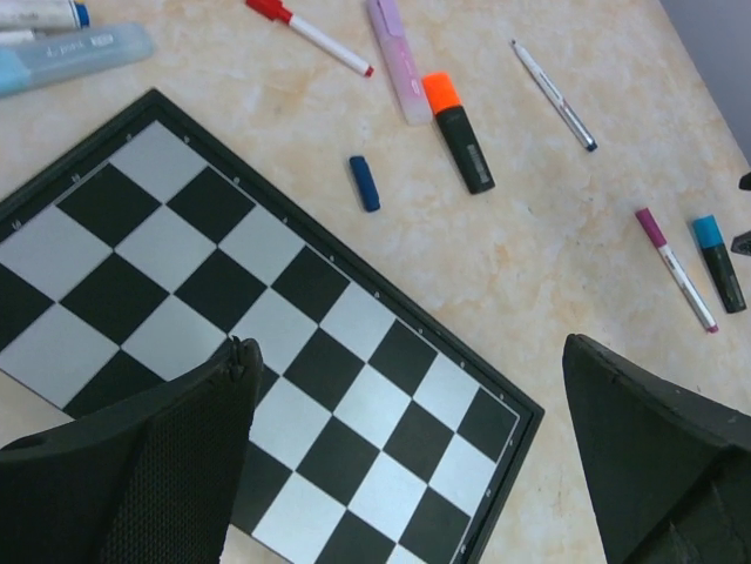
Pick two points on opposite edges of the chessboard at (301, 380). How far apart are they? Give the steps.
Actual size ≈ 31.4 cm
Edges: (18, 190), (498, 513)
Apparent size = √((498 - 18)² + (513 - 190)²) = 579 px
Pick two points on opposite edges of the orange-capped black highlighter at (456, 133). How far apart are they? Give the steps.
Actual size ≈ 10.8 cm
Edges: (431, 73), (481, 192)
Apparent size = √((481 - 431)² + (192 - 73)²) = 129 px
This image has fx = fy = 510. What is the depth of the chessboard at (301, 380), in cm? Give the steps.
Distance from the camera = focal length × actual size / apparent size = 510 × 31.4 / 579 = 27.7 cm
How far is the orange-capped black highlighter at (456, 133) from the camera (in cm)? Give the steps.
Distance from the camera = focal length × actual size / apparent size = 510 × 10.8 / 129 = 42.7 cm
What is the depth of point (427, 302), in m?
0.373
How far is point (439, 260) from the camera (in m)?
0.388
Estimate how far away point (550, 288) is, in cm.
43.0
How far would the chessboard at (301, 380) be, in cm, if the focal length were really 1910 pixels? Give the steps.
Distance from the camera = focal length × actual size / apparent size = 1910 × 31.4 / 579 = 103.6 cm
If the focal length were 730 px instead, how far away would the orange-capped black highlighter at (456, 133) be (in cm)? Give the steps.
Distance from the camera = focal length × actual size / apparent size = 730 × 10.8 / 129 = 61.1 cm
